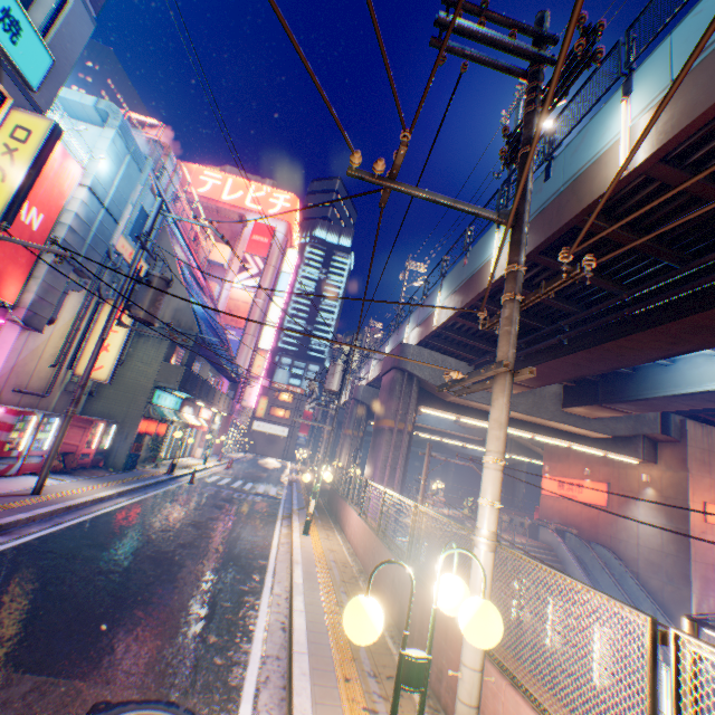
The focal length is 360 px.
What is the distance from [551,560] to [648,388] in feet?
40.9

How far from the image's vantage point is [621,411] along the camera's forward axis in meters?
18.0

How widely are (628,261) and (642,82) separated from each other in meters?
4.28

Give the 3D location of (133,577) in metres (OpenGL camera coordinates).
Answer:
(-4.33, -4.24, -6.91)

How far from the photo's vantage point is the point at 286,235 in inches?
1767

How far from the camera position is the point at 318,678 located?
4.75 meters

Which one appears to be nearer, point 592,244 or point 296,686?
point 296,686

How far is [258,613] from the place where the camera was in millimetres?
6566

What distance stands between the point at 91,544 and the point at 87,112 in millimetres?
14564

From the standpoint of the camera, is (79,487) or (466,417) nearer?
(79,487)

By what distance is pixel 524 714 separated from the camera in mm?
3354

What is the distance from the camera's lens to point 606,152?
7.90m

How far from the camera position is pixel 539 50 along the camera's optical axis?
5117 millimetres

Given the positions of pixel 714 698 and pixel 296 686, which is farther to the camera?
pixel 296 686

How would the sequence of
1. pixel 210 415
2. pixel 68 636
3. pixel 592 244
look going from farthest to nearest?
pixel 210 415
pixel 592 244
pixel 68 636

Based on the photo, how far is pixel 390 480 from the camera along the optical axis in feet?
59.4

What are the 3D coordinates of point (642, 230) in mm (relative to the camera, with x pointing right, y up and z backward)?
(6999, 3109, -8766)

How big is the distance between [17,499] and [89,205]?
9409 mm

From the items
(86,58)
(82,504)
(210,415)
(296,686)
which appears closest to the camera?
(296,686)

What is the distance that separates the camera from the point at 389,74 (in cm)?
337

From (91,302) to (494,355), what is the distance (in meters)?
17.4

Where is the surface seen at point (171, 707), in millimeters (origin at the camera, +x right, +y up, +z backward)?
(-2089, -3934, -4016)

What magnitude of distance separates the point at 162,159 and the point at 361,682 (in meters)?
27.7
